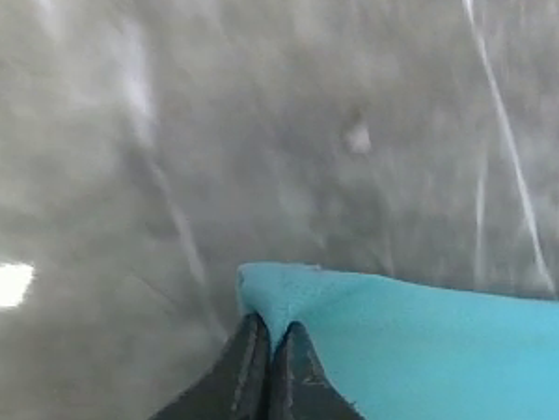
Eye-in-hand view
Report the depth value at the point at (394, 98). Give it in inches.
8.1in.
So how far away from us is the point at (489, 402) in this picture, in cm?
20.7cm.
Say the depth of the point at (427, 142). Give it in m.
0.207m.
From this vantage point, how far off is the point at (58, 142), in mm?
181mm.
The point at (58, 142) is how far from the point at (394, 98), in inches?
3.6in.
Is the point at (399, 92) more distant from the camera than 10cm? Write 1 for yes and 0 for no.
1
